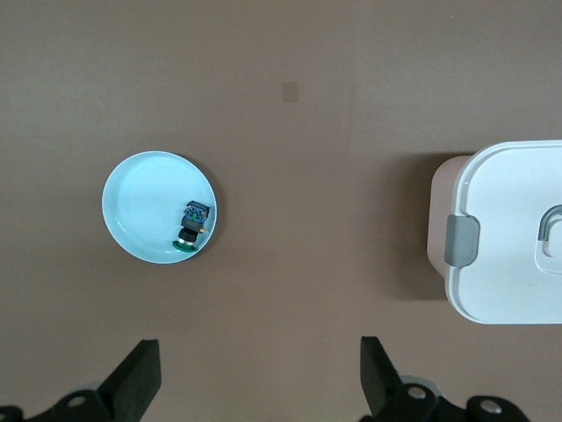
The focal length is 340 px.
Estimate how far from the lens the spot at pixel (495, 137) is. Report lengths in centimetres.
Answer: 54.0 centimetres.
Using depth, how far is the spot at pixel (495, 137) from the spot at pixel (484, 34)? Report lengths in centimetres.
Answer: 15.6 centimetres.
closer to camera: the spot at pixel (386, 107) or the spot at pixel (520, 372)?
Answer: The spot at pixel (386, 107).
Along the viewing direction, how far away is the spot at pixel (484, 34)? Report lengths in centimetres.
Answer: 50.9 centimetres.
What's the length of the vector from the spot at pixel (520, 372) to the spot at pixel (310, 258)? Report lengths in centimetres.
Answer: 45.4 centimetres.
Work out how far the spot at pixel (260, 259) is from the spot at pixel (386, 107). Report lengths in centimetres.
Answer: 32.1 centimetres.
